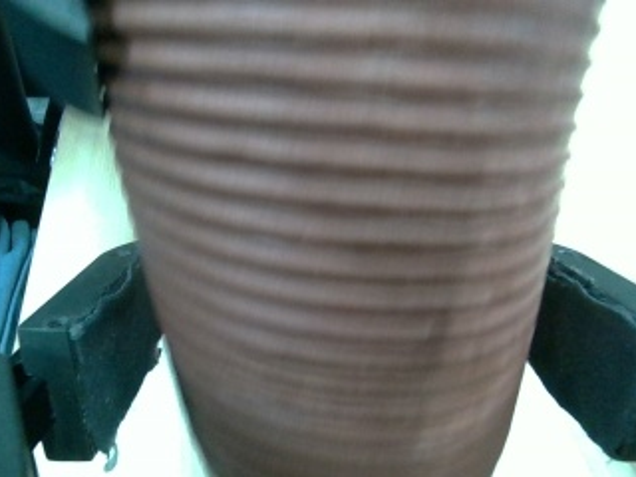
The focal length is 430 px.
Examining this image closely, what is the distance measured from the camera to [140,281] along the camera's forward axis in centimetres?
7.7

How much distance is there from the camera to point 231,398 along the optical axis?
0.203ft

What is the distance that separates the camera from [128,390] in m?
0.075

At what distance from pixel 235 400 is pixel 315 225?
0.098ft

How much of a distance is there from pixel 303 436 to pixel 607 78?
0.332 m

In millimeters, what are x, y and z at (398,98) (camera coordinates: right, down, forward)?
(8, -14, 44)

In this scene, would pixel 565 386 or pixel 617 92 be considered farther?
pixel 617 92

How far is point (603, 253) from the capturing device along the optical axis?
219 millimetres

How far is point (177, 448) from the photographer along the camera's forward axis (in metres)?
0.178

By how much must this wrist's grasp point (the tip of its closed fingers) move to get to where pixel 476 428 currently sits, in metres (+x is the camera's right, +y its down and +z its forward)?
(0.020, 0.022, -0.048)

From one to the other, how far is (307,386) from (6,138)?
352mm

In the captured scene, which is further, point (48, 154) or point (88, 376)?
point (48, 154)

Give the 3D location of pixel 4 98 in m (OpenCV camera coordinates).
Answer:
(-0.229, -0.103, 0.303)

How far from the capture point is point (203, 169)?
1.96 inches

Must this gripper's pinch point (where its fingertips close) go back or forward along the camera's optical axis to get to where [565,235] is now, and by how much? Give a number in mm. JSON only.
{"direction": "forward", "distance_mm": 114}

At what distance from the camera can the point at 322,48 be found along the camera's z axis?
0.042m

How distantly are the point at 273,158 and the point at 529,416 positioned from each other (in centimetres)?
17.9

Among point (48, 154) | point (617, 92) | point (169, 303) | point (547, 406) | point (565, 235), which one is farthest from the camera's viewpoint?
point (48, 154)

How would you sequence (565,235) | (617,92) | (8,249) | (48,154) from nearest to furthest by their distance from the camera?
1. (565,235)
2. (8,249)
3. (617,92)
4. (48,154)

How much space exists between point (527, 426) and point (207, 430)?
0.154m

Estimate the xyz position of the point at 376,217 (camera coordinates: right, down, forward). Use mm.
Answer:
(6, -2, 49)

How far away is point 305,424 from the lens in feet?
0.194

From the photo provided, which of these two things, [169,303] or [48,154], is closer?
[169,303]

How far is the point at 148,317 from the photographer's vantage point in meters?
0.080

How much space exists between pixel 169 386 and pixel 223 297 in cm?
16.0

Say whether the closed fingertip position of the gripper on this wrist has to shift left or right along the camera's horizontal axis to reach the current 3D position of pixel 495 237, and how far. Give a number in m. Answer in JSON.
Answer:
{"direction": "right", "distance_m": 0.018}

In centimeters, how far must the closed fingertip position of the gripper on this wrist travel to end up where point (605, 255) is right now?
17.4
